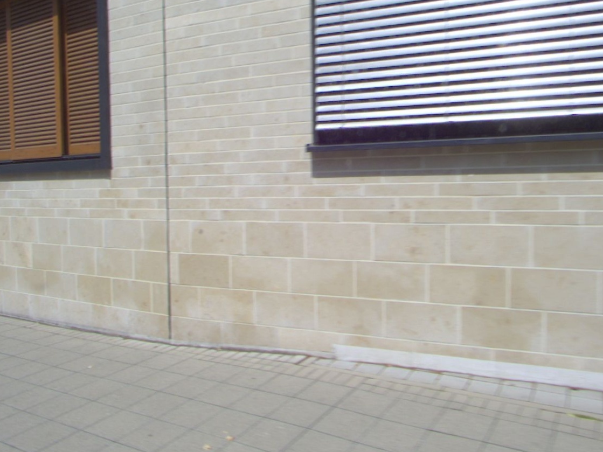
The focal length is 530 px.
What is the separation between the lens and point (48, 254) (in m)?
5.51

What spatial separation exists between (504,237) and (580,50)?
4.02 ft

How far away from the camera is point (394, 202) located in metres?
3.76

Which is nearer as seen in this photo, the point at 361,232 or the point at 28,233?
the point at 361,232

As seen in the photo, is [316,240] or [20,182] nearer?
[316,240]

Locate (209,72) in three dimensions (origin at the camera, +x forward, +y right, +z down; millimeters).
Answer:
(4341, -763, -1215)

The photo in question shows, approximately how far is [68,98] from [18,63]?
38.6 inches

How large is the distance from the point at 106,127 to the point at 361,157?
247cm

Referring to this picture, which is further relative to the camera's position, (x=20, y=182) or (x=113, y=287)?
(x=20, y=182)

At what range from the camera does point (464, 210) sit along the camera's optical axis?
11.8 ft

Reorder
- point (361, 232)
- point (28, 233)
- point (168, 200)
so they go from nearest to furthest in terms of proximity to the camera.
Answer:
point (361, 232) → point (168, 200) → point (28, 233)

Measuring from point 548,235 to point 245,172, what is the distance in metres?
2.26

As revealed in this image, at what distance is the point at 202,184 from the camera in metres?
4.41

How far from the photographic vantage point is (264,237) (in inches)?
165

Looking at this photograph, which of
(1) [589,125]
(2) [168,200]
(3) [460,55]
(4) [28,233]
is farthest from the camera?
(4) [28,233]

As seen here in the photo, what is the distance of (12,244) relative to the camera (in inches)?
230

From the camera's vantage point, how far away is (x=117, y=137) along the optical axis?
4.86m

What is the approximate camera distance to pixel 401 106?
12.3 ft

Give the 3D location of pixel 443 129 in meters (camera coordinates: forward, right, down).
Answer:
(3.71, 1.00, -0.66)

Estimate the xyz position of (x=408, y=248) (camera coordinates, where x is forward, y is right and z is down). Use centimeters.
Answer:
(376, 76, 15)

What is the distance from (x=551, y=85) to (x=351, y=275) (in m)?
1.82

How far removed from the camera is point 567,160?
3.33 meters

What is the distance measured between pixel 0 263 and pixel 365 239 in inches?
175
